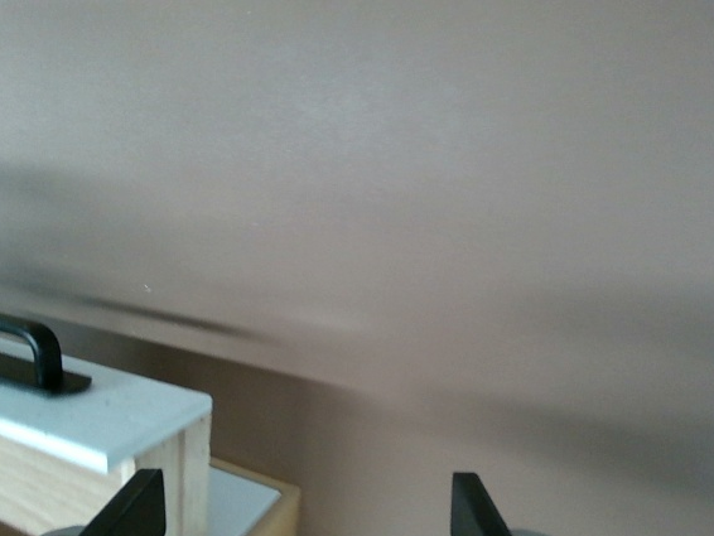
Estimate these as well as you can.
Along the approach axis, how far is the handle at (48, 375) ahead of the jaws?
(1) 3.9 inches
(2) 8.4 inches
1
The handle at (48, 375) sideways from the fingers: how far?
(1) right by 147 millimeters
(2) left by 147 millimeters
2
